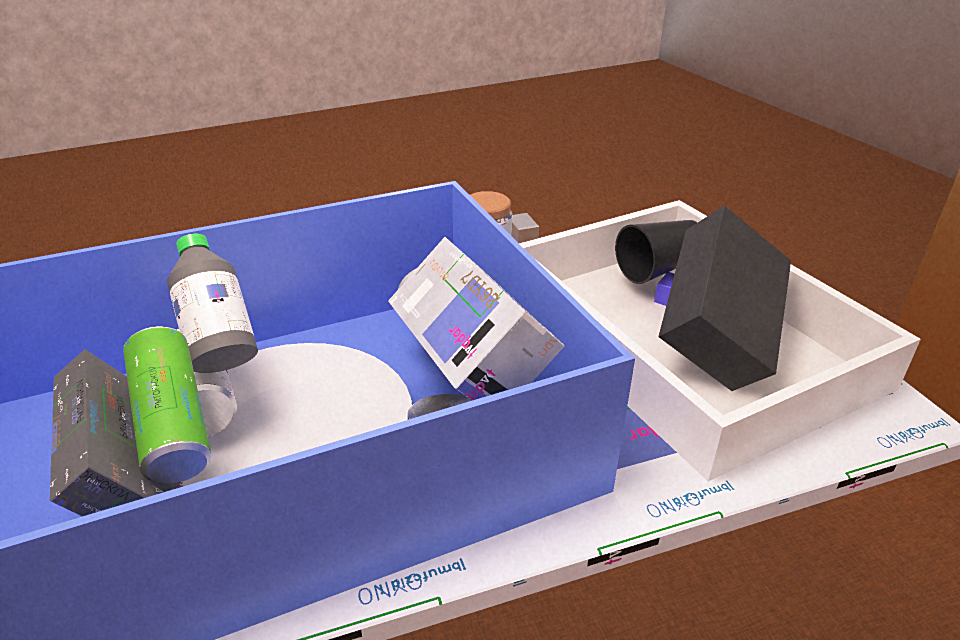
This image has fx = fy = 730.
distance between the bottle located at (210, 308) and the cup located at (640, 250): 595 mm.
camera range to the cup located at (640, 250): 1036 mm.
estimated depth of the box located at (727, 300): 813 mm.
